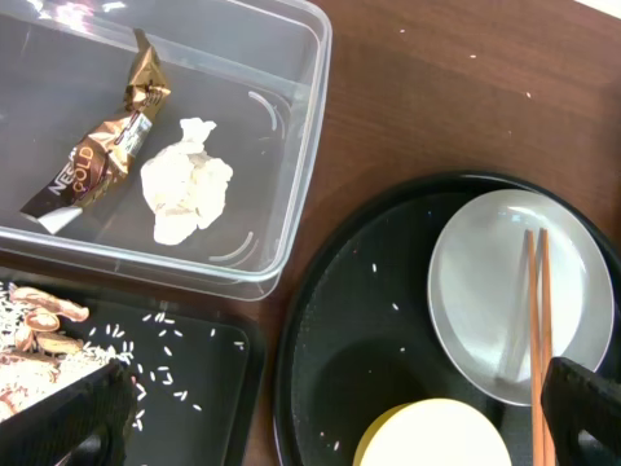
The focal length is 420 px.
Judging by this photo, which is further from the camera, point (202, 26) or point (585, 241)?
point (585, 241)

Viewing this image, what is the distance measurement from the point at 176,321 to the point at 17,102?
8.03 inches

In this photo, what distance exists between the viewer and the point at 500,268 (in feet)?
1.226

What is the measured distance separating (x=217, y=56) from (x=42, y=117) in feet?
0.465

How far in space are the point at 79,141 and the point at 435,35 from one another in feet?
1.132

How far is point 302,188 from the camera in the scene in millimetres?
266

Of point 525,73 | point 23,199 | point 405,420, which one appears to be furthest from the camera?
point 525,73

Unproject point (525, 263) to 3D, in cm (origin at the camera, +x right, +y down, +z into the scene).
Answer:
(20.3, 2.9, 37.9)

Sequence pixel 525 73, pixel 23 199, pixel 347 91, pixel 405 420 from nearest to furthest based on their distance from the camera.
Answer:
pixel 405 420, pixel 23 199, pixel 347 91, pixel 525 73

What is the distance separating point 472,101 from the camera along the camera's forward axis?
415mm

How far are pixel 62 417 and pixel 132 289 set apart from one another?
0.261 m

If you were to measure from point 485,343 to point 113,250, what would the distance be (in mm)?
306

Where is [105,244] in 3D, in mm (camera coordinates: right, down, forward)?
(-152, 8, 323)

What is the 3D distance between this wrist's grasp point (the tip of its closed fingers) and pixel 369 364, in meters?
0.256

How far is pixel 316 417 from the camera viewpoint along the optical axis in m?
0.321

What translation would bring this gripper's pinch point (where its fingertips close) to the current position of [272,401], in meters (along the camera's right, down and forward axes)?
(-0.034, 0.091, 0.218)

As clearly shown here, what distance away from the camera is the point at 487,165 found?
0.402 metres

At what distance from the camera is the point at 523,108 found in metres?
0.426

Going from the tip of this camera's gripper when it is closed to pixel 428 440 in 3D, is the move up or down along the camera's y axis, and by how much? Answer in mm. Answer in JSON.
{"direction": "down", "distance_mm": 112}

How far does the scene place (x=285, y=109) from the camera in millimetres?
368

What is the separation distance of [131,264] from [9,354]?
93mm

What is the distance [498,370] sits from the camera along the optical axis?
1.158ft

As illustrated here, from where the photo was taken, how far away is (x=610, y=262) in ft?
1.253

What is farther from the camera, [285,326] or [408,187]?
[408,187]

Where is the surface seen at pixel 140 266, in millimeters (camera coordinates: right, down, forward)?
(-126, 25, 323)

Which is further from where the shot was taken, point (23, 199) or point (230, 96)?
point (230, 96)

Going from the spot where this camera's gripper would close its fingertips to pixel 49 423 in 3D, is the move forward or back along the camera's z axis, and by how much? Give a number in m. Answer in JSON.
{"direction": "back", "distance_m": 0.023}
